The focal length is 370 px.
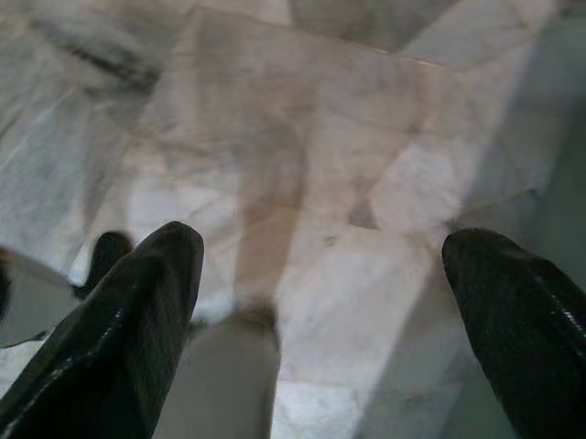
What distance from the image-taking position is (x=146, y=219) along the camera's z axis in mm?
661

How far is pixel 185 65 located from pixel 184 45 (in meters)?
0.039

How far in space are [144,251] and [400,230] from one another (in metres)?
0.632

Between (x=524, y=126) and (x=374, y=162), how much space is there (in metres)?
0.319

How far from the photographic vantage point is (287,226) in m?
0.667

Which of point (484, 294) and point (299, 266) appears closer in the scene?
point (484, 294)

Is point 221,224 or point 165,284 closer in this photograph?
point 165,284

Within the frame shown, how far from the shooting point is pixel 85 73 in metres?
0.675

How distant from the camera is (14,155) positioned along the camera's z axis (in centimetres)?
66.5

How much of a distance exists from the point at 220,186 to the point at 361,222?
0.260 metres

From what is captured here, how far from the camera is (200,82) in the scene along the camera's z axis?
67.9cm

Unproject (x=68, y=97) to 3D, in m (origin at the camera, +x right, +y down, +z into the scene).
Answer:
(-0.406, -0.218, 0.672)

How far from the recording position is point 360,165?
26.56 inches

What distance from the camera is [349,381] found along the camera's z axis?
25.72 inches

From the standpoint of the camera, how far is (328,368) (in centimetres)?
65.4

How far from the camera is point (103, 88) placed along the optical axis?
0.674 m

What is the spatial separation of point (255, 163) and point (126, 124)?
0.791 feet

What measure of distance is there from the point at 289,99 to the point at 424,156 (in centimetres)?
26.7

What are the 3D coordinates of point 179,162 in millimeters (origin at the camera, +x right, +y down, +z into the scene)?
(-202, -99, 668)

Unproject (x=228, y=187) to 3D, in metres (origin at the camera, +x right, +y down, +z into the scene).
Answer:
(-0.115, -0.054, 0.668)

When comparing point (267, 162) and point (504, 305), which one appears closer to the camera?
point (504, 305)
